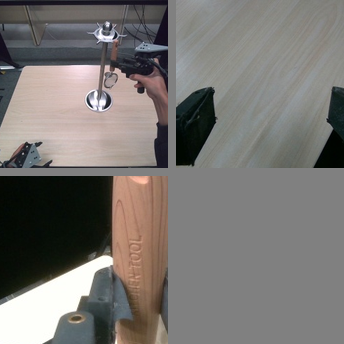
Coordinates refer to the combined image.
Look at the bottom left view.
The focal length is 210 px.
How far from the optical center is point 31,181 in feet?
2.465

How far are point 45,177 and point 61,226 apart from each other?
0.185 meters

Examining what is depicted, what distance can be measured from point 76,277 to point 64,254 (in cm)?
29.4

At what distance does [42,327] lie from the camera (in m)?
0.507

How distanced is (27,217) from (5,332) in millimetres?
414

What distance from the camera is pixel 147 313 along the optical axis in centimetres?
8.5

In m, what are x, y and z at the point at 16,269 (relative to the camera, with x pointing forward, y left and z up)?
(0.816, 0.238, -0.035)

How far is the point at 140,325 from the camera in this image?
0.087 meters

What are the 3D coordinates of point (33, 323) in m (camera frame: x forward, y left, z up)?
(0.525, 0.118, -0.151)

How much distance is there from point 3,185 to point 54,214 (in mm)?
196

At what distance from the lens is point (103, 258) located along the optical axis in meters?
0.713

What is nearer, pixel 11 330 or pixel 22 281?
pixel 11 330

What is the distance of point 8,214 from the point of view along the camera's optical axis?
74.5 cm

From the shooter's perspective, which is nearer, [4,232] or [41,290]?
[41,290]

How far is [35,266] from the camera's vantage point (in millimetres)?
855

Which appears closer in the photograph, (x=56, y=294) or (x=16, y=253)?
(x=56, y=294)

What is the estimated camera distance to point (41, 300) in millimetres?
590

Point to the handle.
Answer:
(137, 250)
